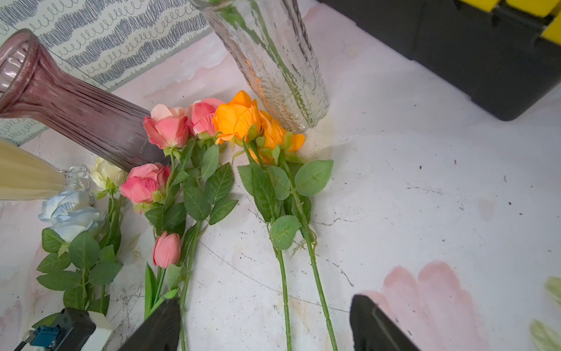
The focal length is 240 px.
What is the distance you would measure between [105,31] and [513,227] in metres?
0.670

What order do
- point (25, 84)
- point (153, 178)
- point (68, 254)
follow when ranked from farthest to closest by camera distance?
1. point (68, 254)
2. point (153, 178)
3. point (25, 84)

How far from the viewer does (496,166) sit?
253 millimetres

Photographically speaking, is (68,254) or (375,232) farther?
(68,254)

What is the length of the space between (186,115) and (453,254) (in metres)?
0.355

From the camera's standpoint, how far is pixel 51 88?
0.240m

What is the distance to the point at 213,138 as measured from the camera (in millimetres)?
355

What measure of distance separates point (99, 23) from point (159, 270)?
44.6cm

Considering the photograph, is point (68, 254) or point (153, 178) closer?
point (153, 178)

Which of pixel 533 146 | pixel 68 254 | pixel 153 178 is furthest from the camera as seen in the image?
pixel 68 254

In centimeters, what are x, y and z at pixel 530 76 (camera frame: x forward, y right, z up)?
(19.8, 19.0, 7.0)

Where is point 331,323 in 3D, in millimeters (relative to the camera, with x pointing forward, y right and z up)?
(262, 53, -146)

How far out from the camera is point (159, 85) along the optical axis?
47.4 cm

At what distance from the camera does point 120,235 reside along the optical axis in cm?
39.7

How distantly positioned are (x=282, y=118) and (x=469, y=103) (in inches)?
8.05

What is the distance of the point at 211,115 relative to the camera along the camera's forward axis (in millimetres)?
347

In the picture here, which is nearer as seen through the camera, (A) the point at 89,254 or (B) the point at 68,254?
(A) the point at 89,254

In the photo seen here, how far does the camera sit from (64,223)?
1.140 ft

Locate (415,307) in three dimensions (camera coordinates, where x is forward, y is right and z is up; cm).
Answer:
(24.3, 12.8, -11.8)

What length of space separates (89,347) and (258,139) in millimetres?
276

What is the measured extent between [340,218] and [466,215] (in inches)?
4.65

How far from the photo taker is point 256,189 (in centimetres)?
25.9

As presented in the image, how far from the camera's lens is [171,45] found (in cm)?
50.5
